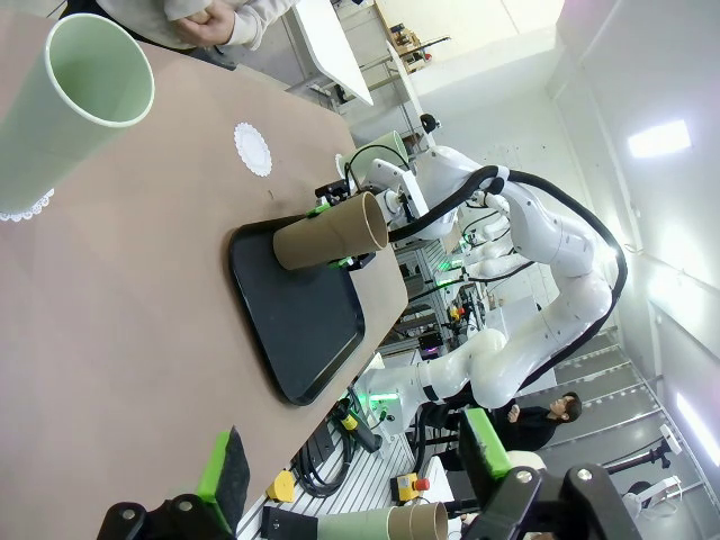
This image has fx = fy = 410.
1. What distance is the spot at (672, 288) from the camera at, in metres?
2.882 m.
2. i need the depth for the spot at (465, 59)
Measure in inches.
150.6 in.
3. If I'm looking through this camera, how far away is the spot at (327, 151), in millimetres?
961 mm.
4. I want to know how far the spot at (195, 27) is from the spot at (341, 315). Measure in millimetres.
584 mm.
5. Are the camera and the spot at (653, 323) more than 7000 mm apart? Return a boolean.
False
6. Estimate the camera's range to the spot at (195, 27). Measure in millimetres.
556 mm.
